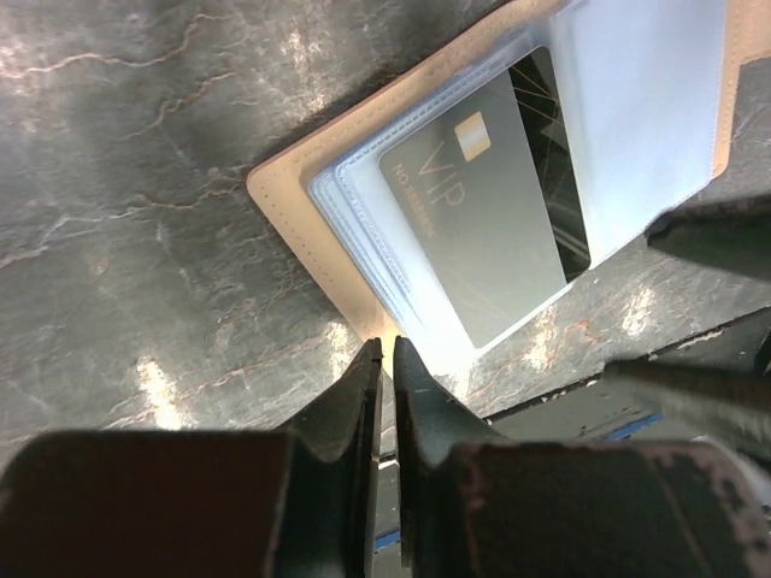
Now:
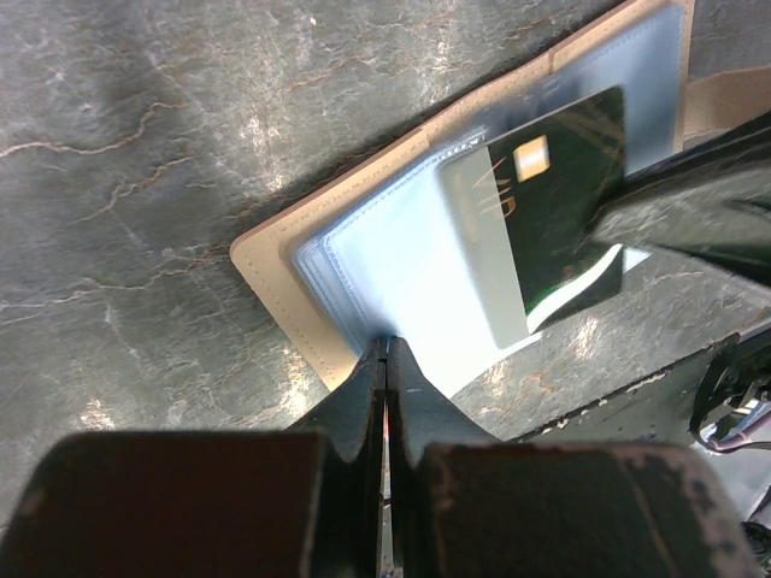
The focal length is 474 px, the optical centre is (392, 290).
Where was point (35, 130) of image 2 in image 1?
[87, 41]
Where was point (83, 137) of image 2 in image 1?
[132, 49]
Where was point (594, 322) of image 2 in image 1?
[645, 269]
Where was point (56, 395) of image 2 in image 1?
[114, 311]
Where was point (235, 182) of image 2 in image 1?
[277, 100]
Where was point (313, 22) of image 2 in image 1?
out of view
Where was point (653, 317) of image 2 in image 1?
[710, 268]
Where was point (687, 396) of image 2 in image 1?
[745, 358]
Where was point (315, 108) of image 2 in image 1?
[355, 23]
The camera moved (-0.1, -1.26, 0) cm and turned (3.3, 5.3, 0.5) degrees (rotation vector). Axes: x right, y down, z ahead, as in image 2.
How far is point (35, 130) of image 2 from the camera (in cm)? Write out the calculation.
Match in image 1: (87, 41)
Lens distortion: small
Without the rotation = (87, 41) rotated by (-3.3, -5.3, -0.5) degrees = (29, 63)
Shift in y = 63 - 130 = -67 px
Pixels from centre = 63 - 290 = -227 px
Depth = (focal length · move down - pixels from centre · move ahead) / shift = (474 · (-1.26) - (-227) · 0) / (-67) = (-597.24 - 0) / (-67) = -597.24 / (-67) = 8.9 cm
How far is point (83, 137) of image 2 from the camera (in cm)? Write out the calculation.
Match in image 1: (132, 49)
Lens distortion: small
Without the rotation = (132, 49) rotated by (-3.3, -5.3, -0.5) degrees = (78, 72)
Shift in y = 72 - 137 = -65 px
Pixels from centre = 72 - 290 = -218 px
Depth = (focal length · move down - pixels from centre · move ahead) / shift = (474 · (-1.26) - (-218) · 0) / (-65) = (-597.24 - 0) / (-65) = -597.24 / (-65) = 9.2 cm
